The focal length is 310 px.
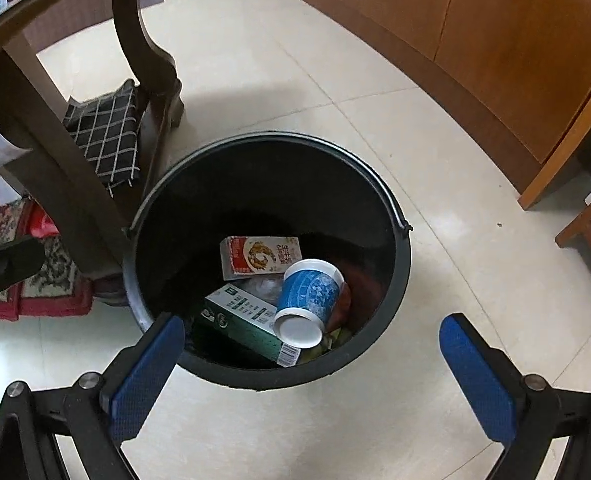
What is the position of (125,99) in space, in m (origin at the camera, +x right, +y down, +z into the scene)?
(-0.375, -0.300, 0.543)

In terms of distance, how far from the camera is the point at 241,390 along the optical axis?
1.310ft

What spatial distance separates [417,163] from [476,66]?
0.901ft

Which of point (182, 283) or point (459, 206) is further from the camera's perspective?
point (459, 206)

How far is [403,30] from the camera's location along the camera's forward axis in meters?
0.668

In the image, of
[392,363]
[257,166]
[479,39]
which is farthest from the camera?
[479,39]

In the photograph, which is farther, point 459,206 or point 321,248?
point 459,206

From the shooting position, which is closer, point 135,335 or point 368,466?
point 368,466

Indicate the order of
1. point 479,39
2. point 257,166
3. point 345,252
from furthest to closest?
point 479,39
point 345,252
point 257,166

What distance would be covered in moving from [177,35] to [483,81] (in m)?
1.121

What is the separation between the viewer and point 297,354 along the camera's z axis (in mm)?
321

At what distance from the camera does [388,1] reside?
2.130ft

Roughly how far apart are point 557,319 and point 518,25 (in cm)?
57.5

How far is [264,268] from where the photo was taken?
389 millimetres

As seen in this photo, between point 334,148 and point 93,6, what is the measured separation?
2.179 ft

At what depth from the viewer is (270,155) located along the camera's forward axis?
31.8 centimetres

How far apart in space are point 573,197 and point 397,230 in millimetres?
726

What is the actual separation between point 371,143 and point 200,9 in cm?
123.3

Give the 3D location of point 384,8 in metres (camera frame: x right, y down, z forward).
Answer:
(0.254, -0.677, 0.681)

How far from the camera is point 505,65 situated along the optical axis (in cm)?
43.7

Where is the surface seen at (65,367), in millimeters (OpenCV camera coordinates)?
(-416, 234, 400)

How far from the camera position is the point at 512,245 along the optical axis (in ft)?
1.632

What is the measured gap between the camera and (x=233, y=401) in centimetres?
39.1
